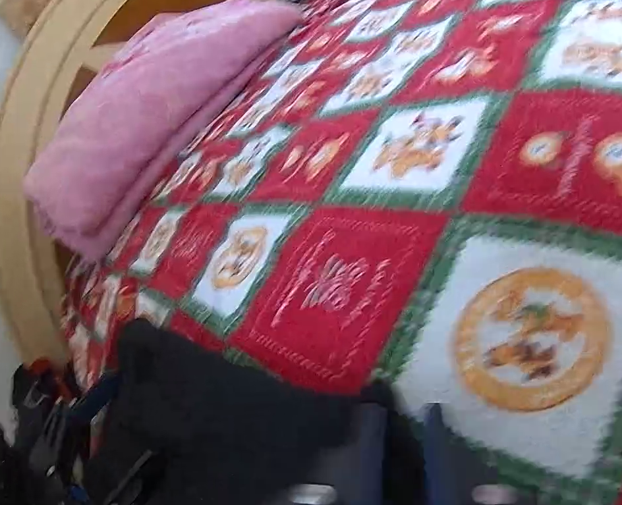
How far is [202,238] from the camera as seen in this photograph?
33.6cm

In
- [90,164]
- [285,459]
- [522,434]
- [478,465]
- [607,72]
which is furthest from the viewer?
[90,164]

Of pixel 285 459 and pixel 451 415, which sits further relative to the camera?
pixel 285 459

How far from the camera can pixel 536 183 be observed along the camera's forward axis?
0.15 meters

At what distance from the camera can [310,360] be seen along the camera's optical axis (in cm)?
17.0

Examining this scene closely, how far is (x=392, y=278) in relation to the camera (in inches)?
6.50

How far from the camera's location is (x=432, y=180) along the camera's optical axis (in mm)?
187

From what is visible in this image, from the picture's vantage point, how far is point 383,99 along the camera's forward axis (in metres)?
0.28

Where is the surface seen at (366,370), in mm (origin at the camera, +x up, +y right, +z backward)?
(-44, 20, -147)

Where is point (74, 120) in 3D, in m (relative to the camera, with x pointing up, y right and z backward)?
(0.235, -0.416, -0.586)

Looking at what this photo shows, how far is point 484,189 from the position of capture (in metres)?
0.16

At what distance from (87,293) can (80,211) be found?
14.2 cm

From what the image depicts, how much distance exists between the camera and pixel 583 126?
5.90 inches

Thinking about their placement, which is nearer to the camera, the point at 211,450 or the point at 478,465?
the point at 478,465

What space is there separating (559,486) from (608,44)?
0.25 m

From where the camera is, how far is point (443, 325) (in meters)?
0.14

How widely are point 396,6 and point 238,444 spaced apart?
0.52 meters

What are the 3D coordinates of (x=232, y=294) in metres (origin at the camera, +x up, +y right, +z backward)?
(-0.025, -0.048, -0.245)

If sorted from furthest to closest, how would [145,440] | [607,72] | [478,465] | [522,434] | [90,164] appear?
[90,164], [145,440], [607,72], [522,434], [478,465]

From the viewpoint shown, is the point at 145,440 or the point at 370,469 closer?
the point at 370,469

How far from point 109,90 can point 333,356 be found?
2.086 ft

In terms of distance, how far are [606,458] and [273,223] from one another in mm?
224

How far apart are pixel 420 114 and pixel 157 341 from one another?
0.22 metres
